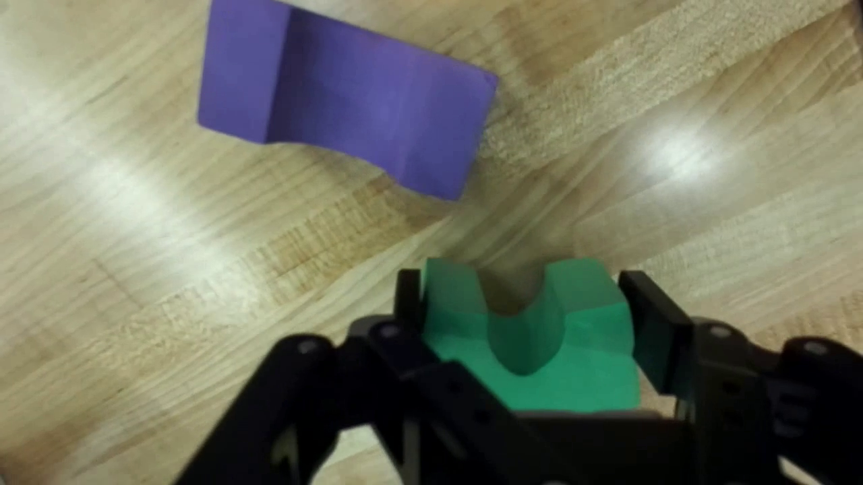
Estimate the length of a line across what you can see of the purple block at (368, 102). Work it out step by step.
True size ≈ 7.4 cm
Opposite edges: (206, 53), (480, 136)
Size in the image = √((480 - 206)² + (136 - 53)²) = 286 px
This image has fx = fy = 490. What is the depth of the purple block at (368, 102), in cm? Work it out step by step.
Distance = focal length × true size / size in the image = 490 × 7.4 / 286 = 12.7 cm
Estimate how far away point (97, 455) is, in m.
0.224
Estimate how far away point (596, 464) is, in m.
0.083
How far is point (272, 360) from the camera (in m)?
0.107
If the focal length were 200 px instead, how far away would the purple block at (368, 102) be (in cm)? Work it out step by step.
Distance = focal length × true size / size in the image = 200 × 7.4 / 286 = 5.2 cm
